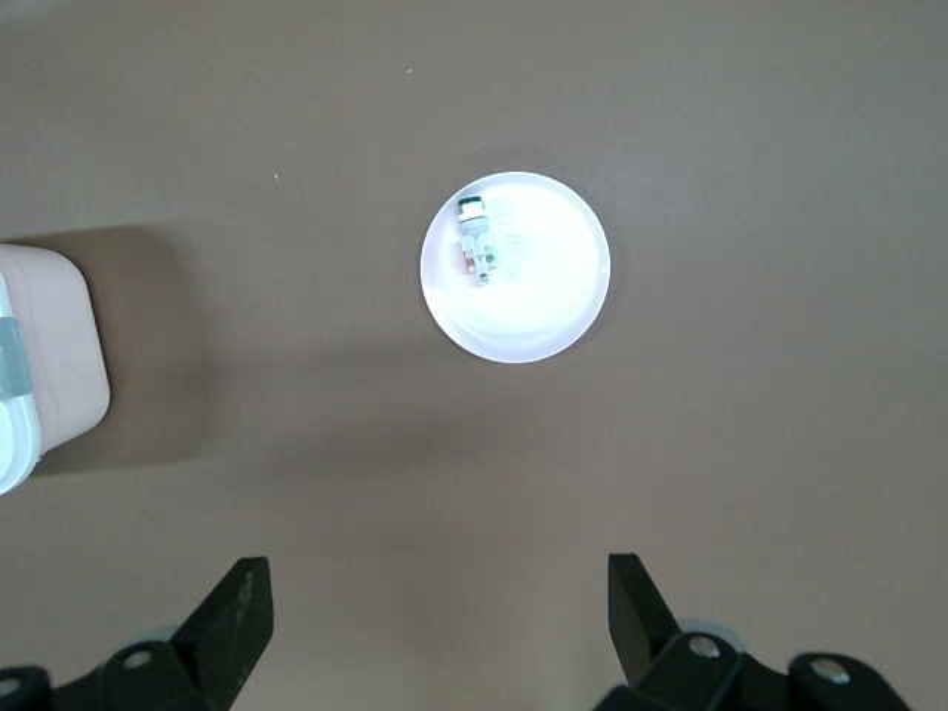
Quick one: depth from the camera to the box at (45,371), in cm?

Approx. 51.3 centimetres

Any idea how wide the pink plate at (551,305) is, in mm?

Approx. 187 millimetres

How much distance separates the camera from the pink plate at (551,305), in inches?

Approx. 22.8 inches

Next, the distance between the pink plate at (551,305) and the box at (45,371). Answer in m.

Approx. 0.475 metres

